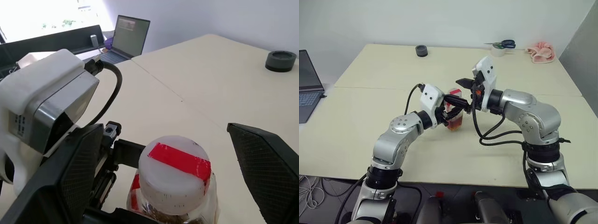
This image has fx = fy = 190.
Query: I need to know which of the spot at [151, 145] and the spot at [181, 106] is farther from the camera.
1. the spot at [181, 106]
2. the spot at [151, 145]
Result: 1. the spot at [181, 106]
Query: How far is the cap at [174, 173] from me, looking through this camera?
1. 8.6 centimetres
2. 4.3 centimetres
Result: 1. 8.6 centimetres
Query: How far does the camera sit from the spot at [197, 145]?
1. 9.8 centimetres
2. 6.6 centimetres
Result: 1. 9.8 centimetres
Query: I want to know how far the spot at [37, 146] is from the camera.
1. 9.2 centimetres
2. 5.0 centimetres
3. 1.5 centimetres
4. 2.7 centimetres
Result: 1. 9.2 centimetres
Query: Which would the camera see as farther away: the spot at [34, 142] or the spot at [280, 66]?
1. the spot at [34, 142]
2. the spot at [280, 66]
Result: 2. the spot at [280, 66]
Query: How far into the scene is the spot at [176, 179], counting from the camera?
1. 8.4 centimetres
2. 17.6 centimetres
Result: 1. 8.4 centimetres
